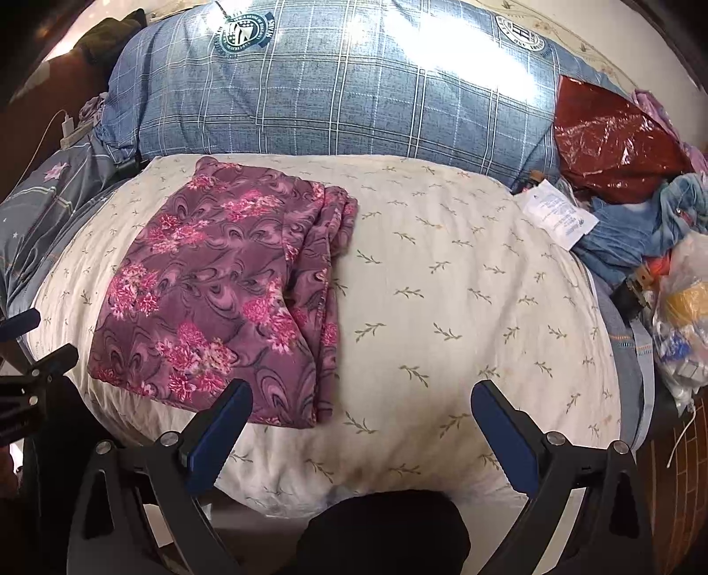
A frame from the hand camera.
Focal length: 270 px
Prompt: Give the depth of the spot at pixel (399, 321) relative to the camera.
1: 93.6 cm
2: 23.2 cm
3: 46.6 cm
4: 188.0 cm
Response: 2

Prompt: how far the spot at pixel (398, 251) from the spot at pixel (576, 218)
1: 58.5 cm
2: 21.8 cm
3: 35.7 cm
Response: 3

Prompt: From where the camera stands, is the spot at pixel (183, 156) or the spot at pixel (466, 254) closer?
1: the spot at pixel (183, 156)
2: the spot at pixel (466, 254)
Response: 2

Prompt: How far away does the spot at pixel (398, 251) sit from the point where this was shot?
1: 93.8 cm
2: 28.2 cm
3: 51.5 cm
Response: 2

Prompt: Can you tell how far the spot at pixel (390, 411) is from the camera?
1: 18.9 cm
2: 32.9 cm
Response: 1

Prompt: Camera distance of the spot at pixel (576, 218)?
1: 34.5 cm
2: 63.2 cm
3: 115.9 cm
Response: 1

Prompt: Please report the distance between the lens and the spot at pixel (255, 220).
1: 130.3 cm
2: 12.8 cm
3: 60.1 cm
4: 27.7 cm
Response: 4

